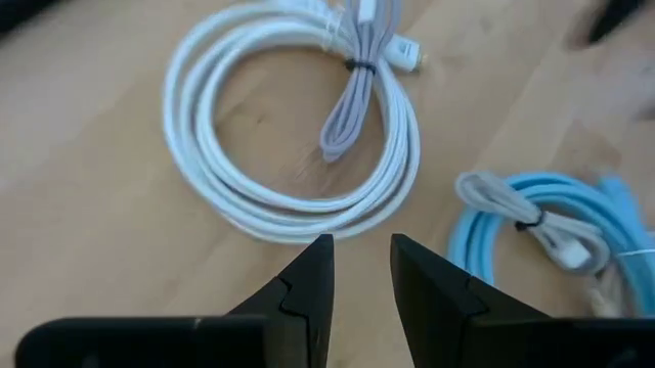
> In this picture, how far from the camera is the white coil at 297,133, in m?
Estimated at 0.199 m.
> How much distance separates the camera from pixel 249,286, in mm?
Its depth is about 172 mm.
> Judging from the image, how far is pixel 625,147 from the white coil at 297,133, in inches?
approx 10.0 in
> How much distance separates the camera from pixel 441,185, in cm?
21.1 cm, roughly.
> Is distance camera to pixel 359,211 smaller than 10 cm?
no
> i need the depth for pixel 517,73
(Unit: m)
0.250 m.
